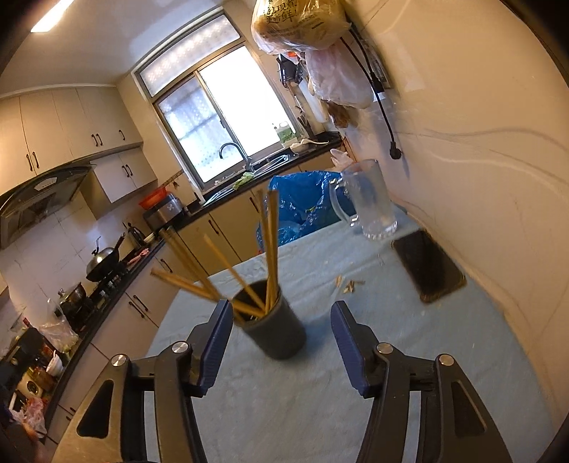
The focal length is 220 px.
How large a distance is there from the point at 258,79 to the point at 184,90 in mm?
766

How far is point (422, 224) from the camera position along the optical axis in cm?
62.7

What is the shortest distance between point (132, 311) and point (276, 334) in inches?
44.90

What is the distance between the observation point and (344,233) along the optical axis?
51.1 cm

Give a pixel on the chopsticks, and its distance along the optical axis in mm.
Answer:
(238,276), 312 mm

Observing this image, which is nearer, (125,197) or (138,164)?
(125,197)

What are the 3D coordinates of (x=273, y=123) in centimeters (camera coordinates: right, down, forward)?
(-10.0, -101.2, 187.9)

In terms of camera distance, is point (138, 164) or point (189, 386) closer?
point (189, 386)

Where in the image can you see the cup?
(274,329)

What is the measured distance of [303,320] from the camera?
342 millimetres

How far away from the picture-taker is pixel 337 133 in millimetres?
1404

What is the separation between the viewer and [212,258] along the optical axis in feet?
5.761

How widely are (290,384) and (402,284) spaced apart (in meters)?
0.224

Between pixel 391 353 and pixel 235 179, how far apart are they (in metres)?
2.073

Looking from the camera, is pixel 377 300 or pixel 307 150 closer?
pixel 377 300

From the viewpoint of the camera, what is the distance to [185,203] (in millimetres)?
2093

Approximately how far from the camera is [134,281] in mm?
1076

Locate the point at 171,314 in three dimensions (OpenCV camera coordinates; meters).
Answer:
(-0.334, 0.239, 0.553)

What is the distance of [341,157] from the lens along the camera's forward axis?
1.149 meters
